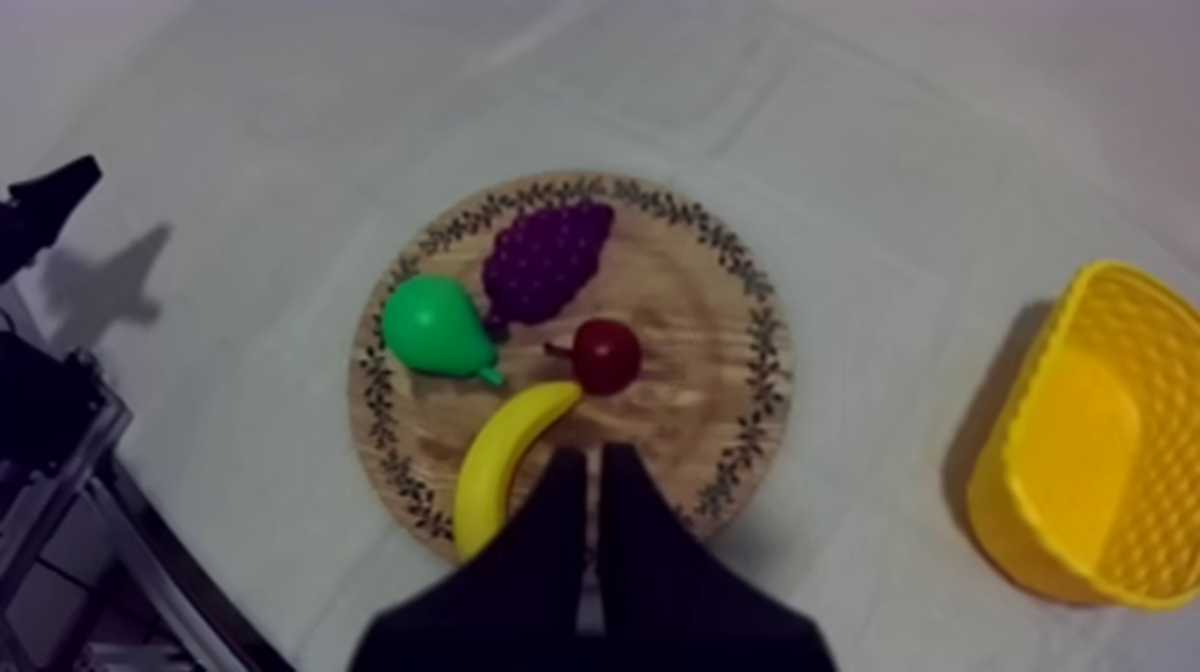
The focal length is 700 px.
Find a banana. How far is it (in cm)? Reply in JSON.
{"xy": [540, 404], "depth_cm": 43.0}
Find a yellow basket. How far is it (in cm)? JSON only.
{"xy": [1084, 481], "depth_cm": 42.3}
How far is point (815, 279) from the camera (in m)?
0.495
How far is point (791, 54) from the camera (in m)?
0.588
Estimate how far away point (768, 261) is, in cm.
50.1
